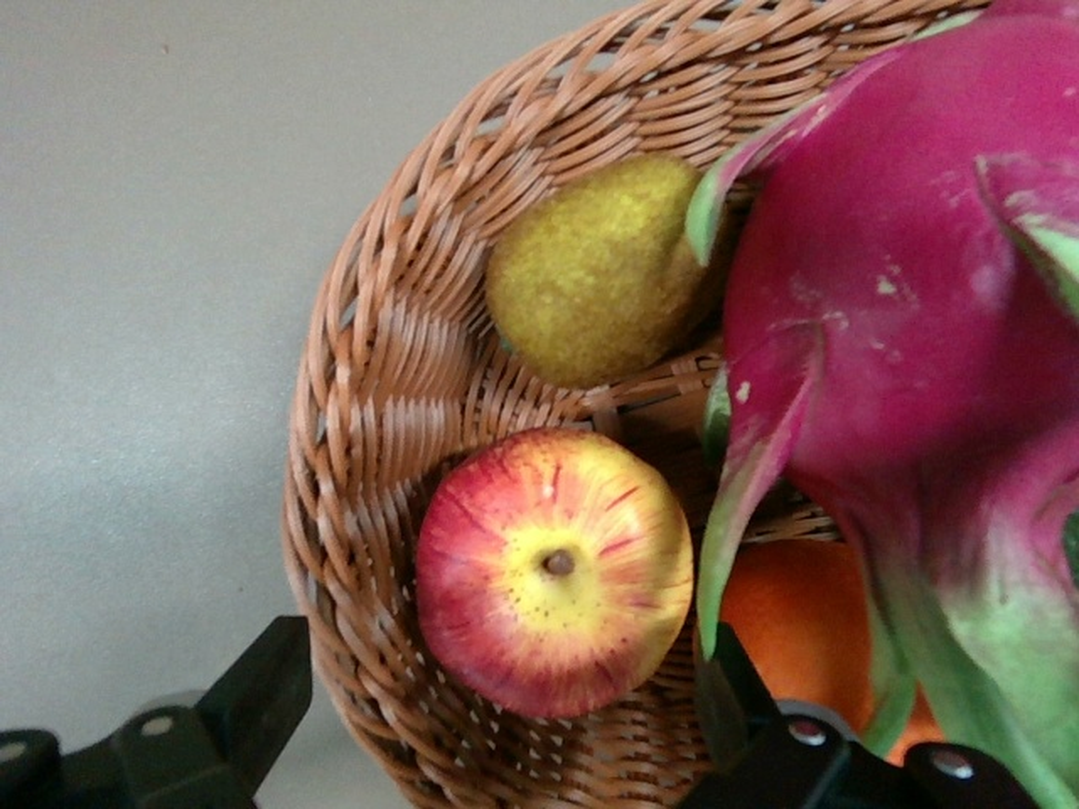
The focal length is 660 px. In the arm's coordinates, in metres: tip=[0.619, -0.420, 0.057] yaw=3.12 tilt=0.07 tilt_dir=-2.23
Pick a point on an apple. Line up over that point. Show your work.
Apple: pixel (557, 551)
Spot straight below the gripper: (503, 658)
Offset right in the picture ≈ 0.013 m
Offset up in the picture ≈ 0.030 m
Picture right, in the arm's axes = (cos(yaw), sin(yaw)) = (cos(3.12), sin(3.12)) = (-1.000, 0.022)
Picture up, in the arm's axes = (-sin(yaw), cos(yaw)) = (-0.022, -1.000)
Move = offset right × picture right + offset up × picture up = 0.013 × (-1.000, 0.022) + 0.030 × (-0.022, -1.000) = (-0.014, -0.030) m
Goal = tip + move = (0.619, -0.420) + (-0.014, -0.030) = (0.605, -0.450) m
Distance to move = √((-0.014)² + (-0.030)²) = 0.033 m
Lined up before moving (within 0.02 m)? 0.033 ≥ 0.02, so no
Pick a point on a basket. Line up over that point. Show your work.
Basket: pixel (410, 383)
Spot straight below the gripper: (503, 658)
Offset right in the picture ≈ -0.025 m
Offset up in the picture ≈ 0.070 m
Picture right, in the arm's axes = (cos(yaw), sin(yaw)) = (cos(3.12), sin(3.12)) = (-1.000, 0.022)
Picture up, in the arm's axes = (-sin(yaw), cos(yaw)) = (-0.022, -1.000)
Move = offset right × picture right + offset up × picture up = -0.025 × (-1.000, 0.022) + 0.070 × (-0.022, -1.000) = (0.023, -0.071) m
Goal = tip + move = (0.619, -0.420) + (0.023, -0.071) = (0.642, -0.491) m
Distance to move = √(0.023² + (-0.071)²) = 0.075 m
Lined up before moving (within 0.02 m)? 0.075 ≥ 0.02, so no
